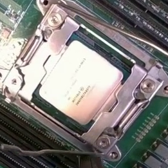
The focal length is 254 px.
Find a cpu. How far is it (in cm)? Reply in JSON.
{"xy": [79, 84], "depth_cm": 15.4}
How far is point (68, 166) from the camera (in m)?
0.17
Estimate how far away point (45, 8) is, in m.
0.15
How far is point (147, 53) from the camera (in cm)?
15.3
